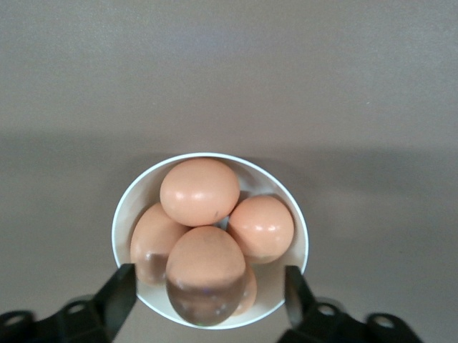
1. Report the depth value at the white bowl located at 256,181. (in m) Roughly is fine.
0.17
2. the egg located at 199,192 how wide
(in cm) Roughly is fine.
5
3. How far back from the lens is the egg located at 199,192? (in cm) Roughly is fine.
15
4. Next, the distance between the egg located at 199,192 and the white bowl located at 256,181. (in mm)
41
